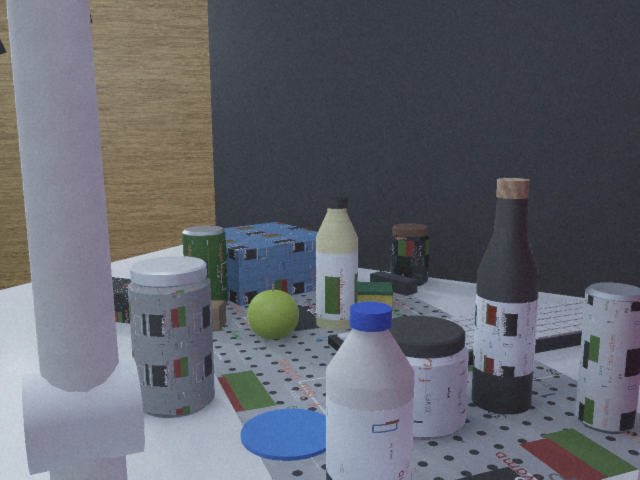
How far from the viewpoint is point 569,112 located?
3.619ft

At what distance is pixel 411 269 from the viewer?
42.39 inches

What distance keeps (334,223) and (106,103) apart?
2.336 meters

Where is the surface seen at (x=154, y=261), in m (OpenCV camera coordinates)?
(-0.168, 0.022, 0.632)

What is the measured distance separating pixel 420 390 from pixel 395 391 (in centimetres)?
13.9

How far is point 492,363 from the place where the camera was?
616 mm

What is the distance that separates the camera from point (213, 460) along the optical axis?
540 millimetres

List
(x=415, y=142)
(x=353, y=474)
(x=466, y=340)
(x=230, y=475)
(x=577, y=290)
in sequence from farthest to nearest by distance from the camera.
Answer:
(x=415, y=142) > (x=577, y=290) > (x=466, y=340) > (x=230, y=475) > (x=353, y=474)

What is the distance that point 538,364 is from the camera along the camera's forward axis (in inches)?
29.33

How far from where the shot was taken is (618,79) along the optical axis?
1055 mm

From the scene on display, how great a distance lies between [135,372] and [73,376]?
36mm

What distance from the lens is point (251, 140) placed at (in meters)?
1.470

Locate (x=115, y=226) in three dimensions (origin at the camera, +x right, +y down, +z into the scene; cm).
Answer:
(-97.9, -6.5, 298.1)

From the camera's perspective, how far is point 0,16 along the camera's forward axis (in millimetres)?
2707

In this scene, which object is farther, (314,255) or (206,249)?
(314,255)

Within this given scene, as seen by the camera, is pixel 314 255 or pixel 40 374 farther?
pixel 314 255

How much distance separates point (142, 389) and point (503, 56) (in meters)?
0.883
